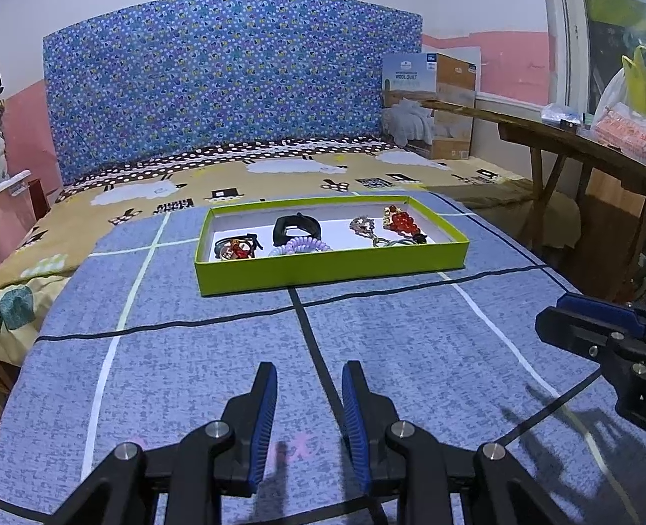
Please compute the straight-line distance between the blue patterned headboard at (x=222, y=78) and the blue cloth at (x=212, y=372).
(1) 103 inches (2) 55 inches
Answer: (2) 55 inches
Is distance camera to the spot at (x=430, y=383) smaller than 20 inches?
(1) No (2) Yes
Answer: (2) Yes
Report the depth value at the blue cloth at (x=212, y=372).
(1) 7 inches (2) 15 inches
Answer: (1) 7 inches
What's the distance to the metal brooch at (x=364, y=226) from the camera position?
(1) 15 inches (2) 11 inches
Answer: (1) 15 inches
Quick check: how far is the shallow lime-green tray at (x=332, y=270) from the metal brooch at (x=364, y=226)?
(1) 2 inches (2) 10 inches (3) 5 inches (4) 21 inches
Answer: (3) 5 inches
